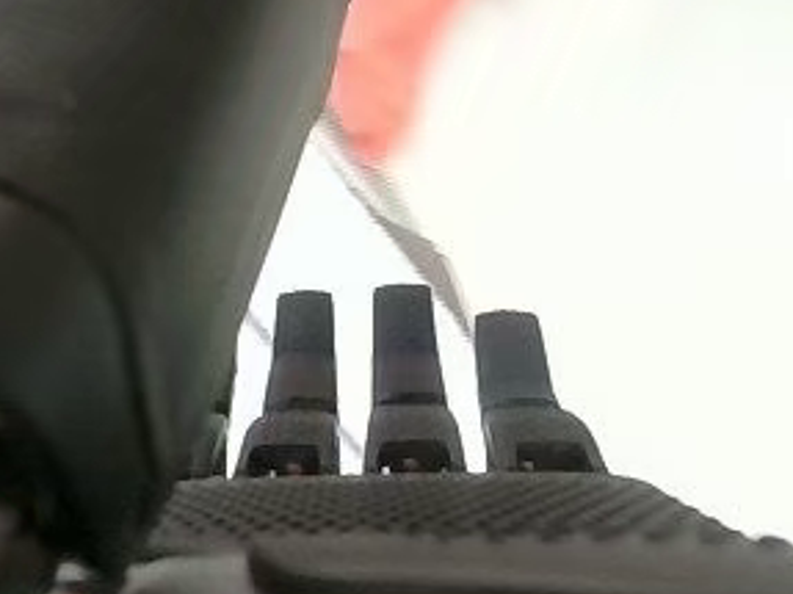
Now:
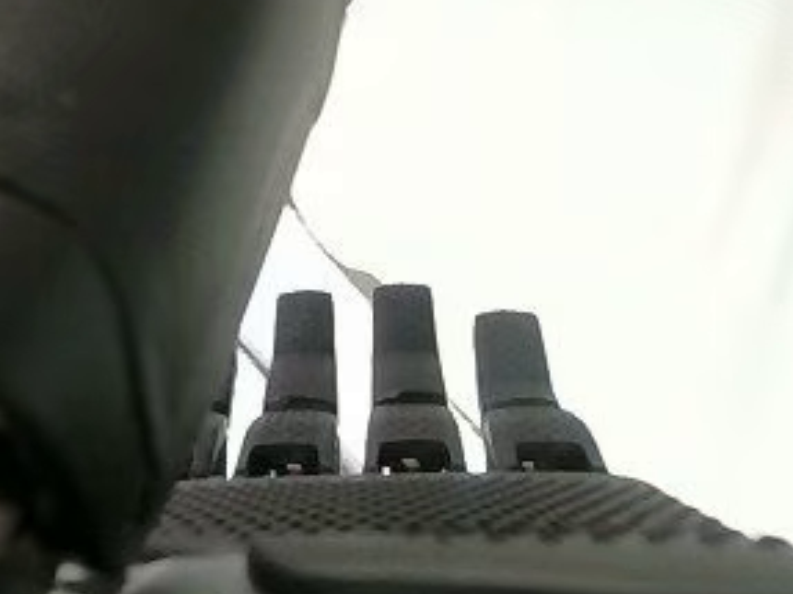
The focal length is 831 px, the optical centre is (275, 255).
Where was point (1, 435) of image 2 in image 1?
on the gripper
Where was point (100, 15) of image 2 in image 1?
on the gripper
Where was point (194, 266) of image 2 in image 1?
on the gripper
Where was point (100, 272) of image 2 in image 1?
on the gripper
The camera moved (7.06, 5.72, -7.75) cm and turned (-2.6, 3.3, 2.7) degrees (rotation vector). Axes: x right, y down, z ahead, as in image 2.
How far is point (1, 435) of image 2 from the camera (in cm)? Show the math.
Match in image 1: it moves with the camera, so can't triangulate
Estimated depth ≈ 5.0 cm
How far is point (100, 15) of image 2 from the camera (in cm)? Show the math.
Match in image 1: it moves with the camera, so can't triangulate
Estimated depth ≈ 5.8 cm
